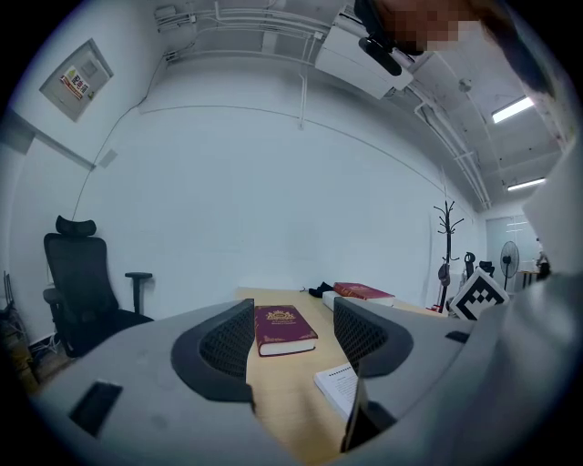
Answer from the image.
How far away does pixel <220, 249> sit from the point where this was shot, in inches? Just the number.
30.4
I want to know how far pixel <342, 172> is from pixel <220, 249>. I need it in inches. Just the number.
41.6
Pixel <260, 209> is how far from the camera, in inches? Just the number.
33.5
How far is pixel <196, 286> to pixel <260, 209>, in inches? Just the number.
25.0
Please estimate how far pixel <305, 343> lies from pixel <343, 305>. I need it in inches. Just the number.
13.0
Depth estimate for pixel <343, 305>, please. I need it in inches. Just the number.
3.2
